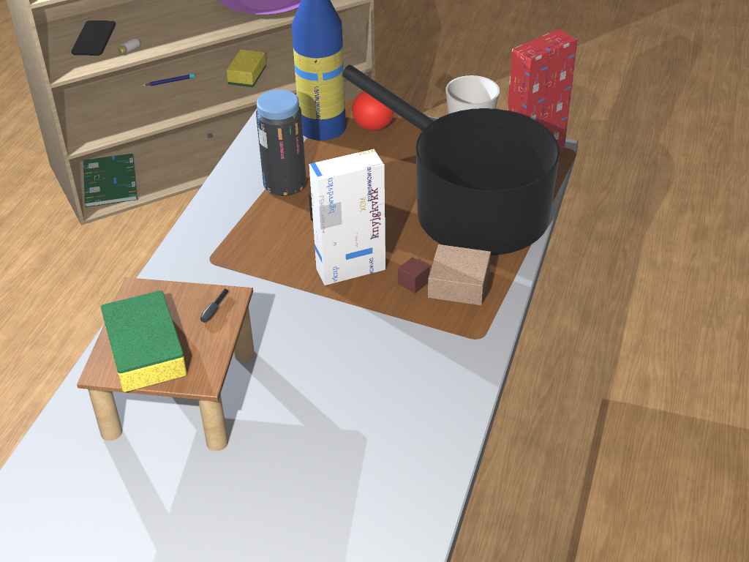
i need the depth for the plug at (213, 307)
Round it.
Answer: Maybe 1.3 m.
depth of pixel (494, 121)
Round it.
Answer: 1.6 m, roughly.
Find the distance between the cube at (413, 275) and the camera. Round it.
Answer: Somewhere near 1.5 m.
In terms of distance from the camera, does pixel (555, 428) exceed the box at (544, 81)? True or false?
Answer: true
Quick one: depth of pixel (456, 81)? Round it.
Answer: Looks like 1.7 m.
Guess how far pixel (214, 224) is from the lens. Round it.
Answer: Roughly 1.6 m.
